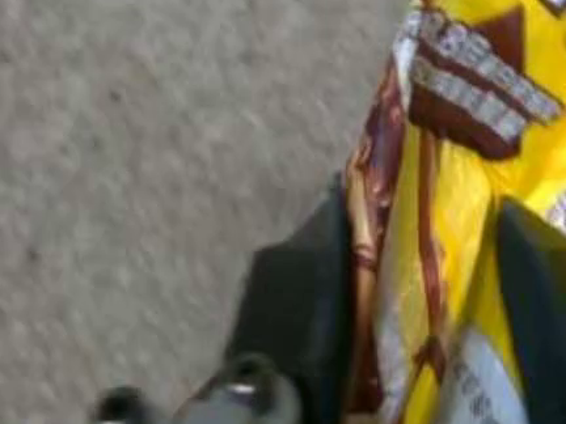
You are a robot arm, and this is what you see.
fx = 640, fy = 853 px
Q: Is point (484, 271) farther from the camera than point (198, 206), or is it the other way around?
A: point (198, 206)
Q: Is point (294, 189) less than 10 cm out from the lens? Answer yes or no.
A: no
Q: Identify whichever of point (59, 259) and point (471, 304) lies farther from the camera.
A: point (59, 259)
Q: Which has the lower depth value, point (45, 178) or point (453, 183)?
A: point (453, 183)
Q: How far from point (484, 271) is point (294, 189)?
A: 4.9 cm
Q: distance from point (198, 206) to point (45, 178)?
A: 3.2 cm
